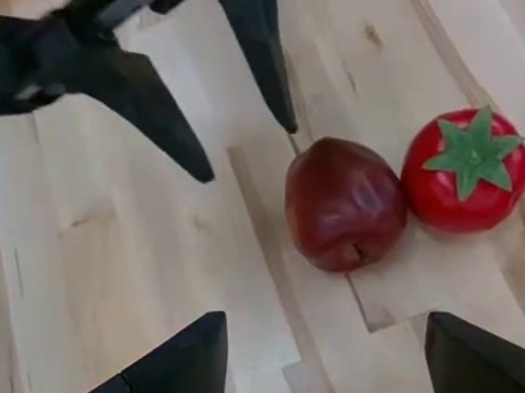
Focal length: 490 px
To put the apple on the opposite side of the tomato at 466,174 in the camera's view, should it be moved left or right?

right

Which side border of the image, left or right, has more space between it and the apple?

left

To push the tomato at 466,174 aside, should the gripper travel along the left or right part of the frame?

right

